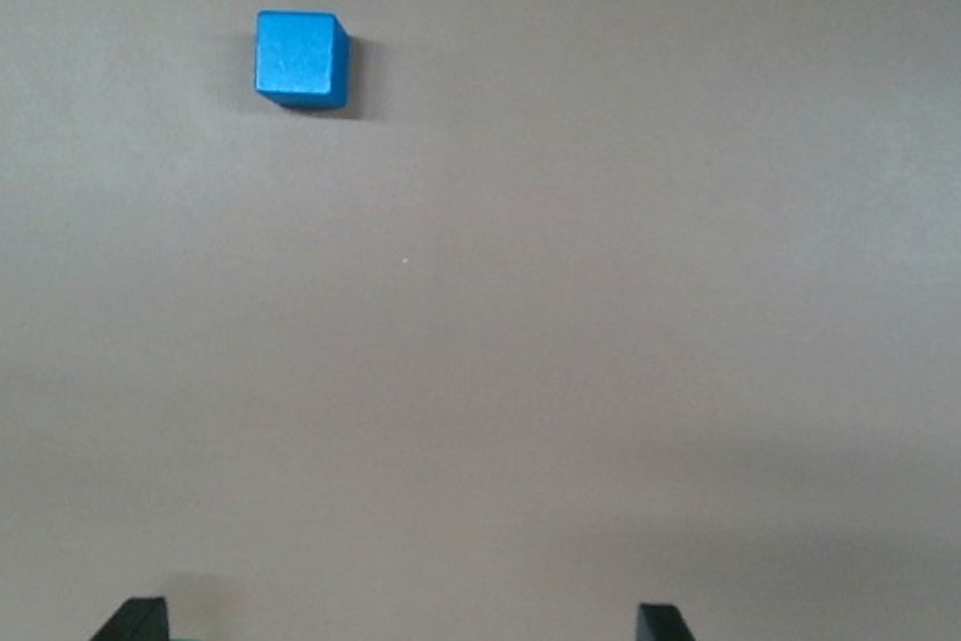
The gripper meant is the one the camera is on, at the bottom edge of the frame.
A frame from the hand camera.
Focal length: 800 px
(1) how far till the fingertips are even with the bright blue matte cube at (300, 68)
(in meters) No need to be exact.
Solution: 0.35 meters.
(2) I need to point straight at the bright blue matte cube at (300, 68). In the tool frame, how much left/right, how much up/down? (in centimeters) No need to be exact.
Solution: Left: 9 centimeters; up: 19 centimeters.
